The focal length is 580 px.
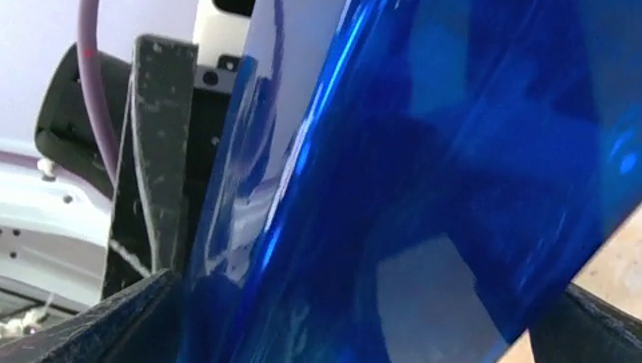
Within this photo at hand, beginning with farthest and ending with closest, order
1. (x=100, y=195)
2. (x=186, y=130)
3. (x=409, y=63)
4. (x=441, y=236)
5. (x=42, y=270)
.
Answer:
(x=42, y=270) > (x=100, y=195) > (x=186, y=130) > (x=441, y=236) > (x=409, y=63)

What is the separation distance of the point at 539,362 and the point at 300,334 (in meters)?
0.061

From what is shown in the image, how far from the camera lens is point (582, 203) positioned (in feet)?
0.304

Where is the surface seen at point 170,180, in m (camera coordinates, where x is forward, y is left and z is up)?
(0.190, 0.048, 0.000)

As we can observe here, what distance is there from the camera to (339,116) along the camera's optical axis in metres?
0.081

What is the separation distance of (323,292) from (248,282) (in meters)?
0.013

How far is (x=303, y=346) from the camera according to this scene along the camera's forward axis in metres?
0.111

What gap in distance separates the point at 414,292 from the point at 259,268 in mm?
29

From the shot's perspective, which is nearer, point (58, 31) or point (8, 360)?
point (8, 360)

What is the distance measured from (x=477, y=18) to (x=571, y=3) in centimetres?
1.2

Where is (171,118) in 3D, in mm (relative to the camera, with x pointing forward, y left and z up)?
(202, 50, 21)

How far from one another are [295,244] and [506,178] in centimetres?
3.5

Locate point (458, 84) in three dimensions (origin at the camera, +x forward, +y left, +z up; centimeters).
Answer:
(7.8, -1.9, 1.3)

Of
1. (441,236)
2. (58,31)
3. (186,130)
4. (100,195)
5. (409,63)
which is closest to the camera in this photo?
(409,63)

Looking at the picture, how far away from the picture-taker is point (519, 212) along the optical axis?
9.4 cm

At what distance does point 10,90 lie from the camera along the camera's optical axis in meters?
0.782

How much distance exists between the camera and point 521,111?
8.1 centimetres

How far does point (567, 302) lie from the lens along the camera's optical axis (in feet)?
0.369

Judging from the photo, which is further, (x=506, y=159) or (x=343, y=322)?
(x=343, y=322)

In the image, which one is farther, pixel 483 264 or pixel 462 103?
pixel 483 264

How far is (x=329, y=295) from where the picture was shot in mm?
104

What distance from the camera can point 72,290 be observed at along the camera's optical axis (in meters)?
0.531

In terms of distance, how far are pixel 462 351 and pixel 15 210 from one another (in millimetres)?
360
